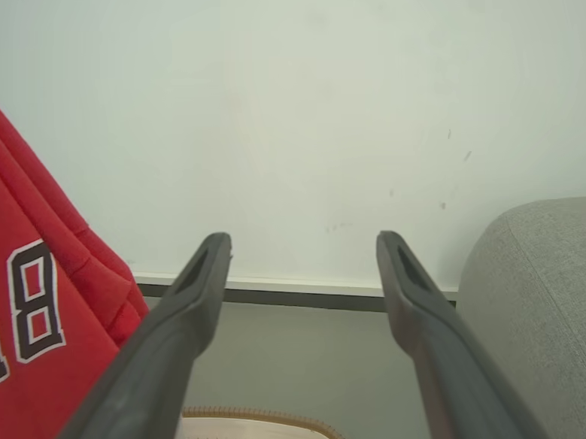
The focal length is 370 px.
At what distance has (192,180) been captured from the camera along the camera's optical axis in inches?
29.49

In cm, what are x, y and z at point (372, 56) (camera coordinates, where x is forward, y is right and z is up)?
(57.2, 12.3, 25.4)

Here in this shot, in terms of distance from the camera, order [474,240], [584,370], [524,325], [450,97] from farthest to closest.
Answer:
[474,240] → [450,97] → [524,325] → [584,370]

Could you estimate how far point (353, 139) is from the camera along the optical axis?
0.635 m

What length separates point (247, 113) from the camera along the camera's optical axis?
2.170ft

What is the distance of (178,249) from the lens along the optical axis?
834 millimetres

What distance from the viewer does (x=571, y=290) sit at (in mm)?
318

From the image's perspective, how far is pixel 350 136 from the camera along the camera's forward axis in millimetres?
635

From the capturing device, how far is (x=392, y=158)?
2.078 ft

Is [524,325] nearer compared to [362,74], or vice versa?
[524,325]

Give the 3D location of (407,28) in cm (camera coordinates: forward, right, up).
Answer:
(54.4, 17.0, 28.5)

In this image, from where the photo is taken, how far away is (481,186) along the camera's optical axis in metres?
0.618

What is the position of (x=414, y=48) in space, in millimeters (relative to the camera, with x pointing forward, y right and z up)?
(553, 184, 259)

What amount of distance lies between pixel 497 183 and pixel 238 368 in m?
0.582

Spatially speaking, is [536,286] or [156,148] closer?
[536,286]

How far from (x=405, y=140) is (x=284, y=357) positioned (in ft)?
1.527

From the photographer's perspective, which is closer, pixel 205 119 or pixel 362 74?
pixel 362 74

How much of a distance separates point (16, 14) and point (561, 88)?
92.9 cm

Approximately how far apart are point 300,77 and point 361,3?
0.141 metres

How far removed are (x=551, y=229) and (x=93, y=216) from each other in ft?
2.834

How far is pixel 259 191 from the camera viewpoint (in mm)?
723

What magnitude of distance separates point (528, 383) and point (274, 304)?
595 millimetres

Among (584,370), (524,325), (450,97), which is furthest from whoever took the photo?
(450,97)
